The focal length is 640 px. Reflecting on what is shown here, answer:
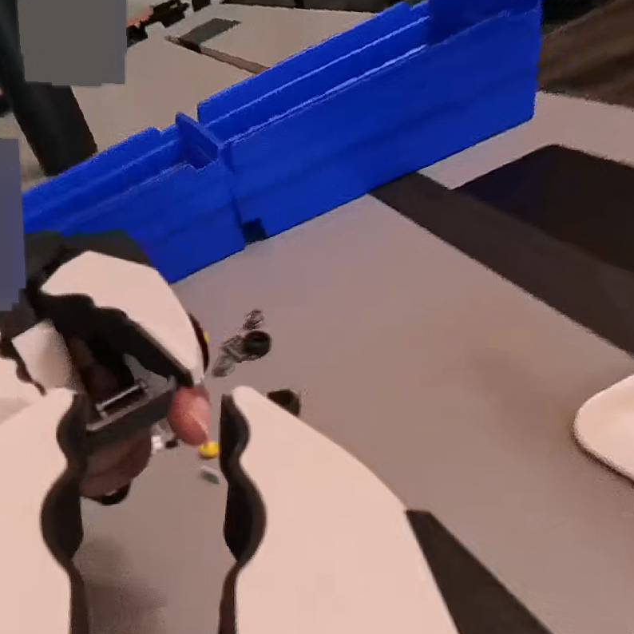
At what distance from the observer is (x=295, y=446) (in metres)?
0.108

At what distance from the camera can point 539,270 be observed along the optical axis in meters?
0.496

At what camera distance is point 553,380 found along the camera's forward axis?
39.9cm

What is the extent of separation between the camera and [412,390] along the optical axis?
42.1 cm

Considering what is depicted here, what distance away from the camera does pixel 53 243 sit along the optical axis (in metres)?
0.237

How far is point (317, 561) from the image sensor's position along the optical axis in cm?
8.3
